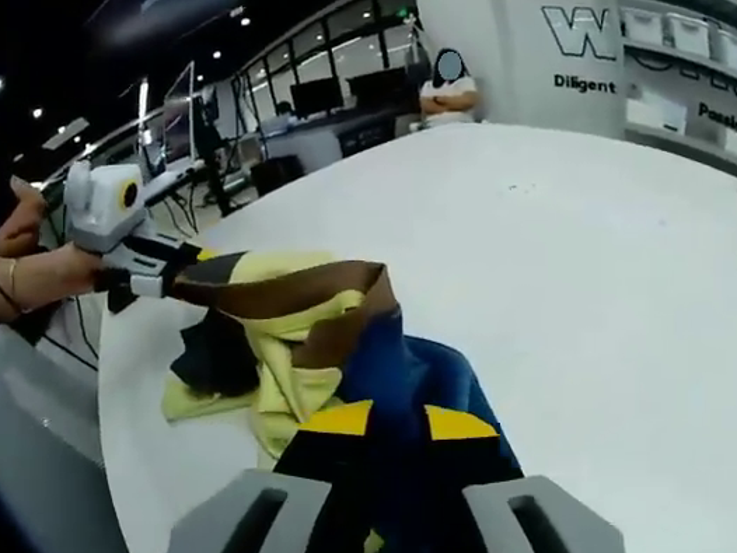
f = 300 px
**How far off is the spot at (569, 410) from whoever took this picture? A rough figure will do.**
~0.13 m.

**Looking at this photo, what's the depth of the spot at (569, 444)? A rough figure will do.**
~0.11 m.

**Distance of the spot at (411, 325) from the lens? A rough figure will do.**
~0.21 m.

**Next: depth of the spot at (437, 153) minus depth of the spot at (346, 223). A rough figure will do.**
~0.22 m.

